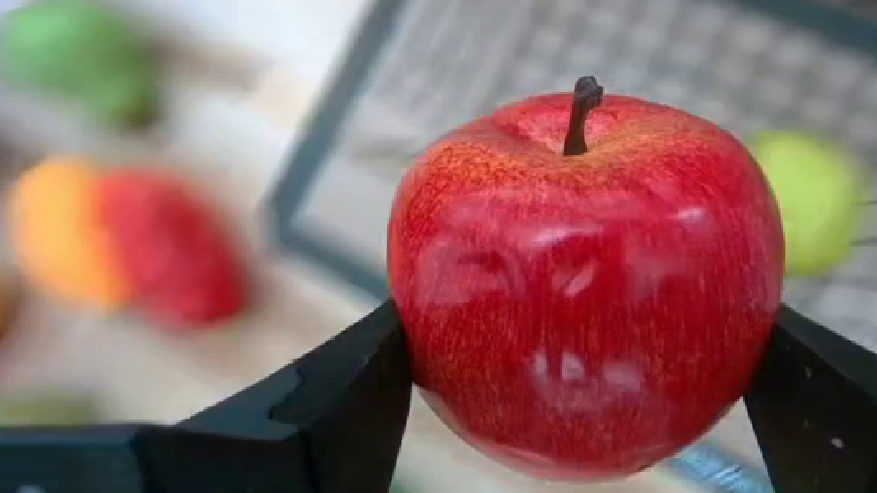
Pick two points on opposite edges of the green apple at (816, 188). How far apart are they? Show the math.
Physical size ≈ 7.3 cm
Edges: (800, 130), (837, 262)
Size in pixels = sqrt((837 - 800)^2 + (262 - 130)^2) = 137 px
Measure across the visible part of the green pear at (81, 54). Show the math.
Physical size ≈ 6.8 cm
Edges: (62, 97), (103, 5)
Size in pixels = sqrt((103 - 62)^2 + (97 - 5)^2) = 101 px
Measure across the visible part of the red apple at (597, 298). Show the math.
Physical size ≈ 7.7 cm
Edges: (527, 100), (656, 462)
Size in pixels = sqrt((656 - 527)^2 + (462 - 100)^2) = 384 px
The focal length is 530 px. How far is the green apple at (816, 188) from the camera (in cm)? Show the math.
Distance = focal length * physical size / size in pixels = 530 * 7.3 / 137 = 28.2 cm
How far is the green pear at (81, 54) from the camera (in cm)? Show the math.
Distance = focal length * physical size / size in pixels = 530 * 6.8 / 101 = 35.7 cm
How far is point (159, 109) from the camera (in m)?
0.387
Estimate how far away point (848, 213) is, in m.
0.268
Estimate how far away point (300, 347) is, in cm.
35.5
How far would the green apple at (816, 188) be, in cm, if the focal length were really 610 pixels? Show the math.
Distance = focal length * physical size / size in pixels = 610 * 7.3 / 137 = 32.5 cm
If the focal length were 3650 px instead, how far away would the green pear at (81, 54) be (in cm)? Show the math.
Distance = focal length * physical size / size in pixels = 3650 * 6.8 / 101 = 245.7 cm
